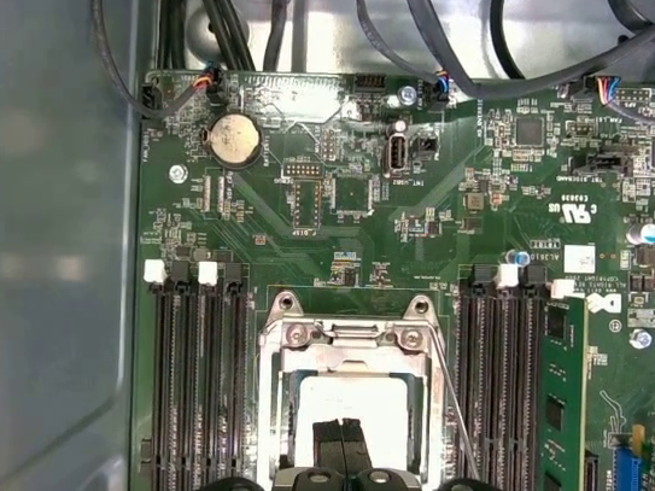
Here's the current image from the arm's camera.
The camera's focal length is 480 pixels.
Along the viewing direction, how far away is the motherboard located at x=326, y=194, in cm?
19.9 centimeters
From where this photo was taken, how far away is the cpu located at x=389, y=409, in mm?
189 millimeters
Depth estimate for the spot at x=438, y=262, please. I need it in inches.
7.9 inches
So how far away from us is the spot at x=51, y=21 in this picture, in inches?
5.2 inches
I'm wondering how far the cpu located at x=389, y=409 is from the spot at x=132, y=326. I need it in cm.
10.9 centimeters
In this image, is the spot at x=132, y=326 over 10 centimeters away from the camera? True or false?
true
